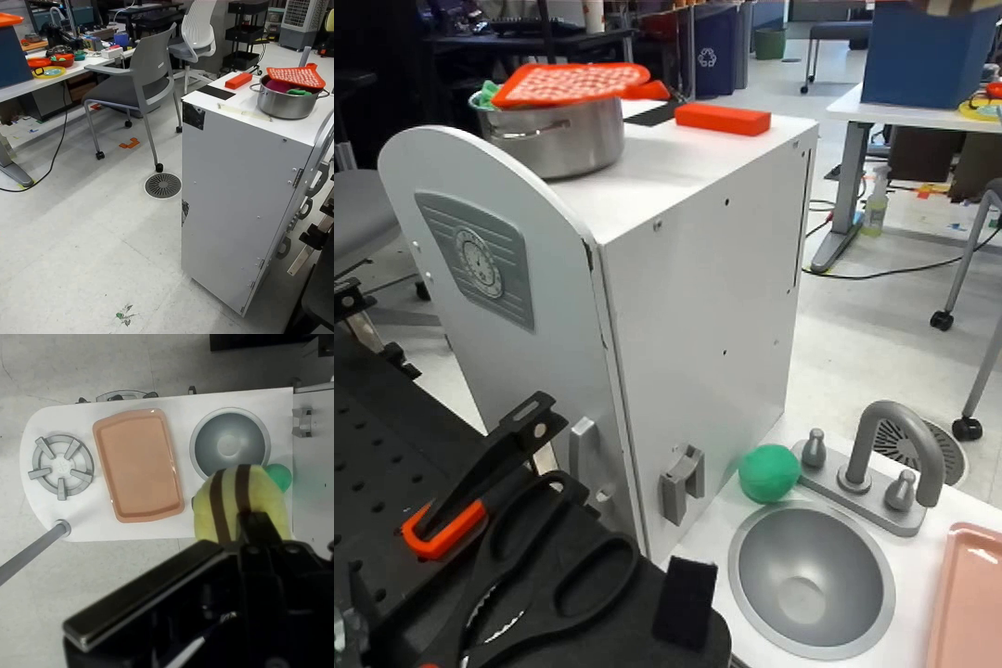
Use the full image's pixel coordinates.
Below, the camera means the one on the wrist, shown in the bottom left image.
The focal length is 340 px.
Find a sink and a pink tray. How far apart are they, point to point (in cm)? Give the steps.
Sink: pixel (226, 426), depth ≈ 69.5 cm
Pink tray: pixel (139, 468), depth ≈ 70.5 cm
Gap across the image ≈ 19.9 cm
Depth gap = 70.5 − 69.5 = 1.0 cm
Straight-line distance = √(gap across the image² + depth gap²) = √(19.9² + 1.0²) = 19.9 cm
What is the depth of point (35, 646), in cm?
147.2
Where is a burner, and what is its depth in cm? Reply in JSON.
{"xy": [62, 466], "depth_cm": 73.0}
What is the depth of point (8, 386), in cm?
117.2
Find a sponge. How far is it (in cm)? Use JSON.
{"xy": [233, 496], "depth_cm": 17.6}
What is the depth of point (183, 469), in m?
0.718
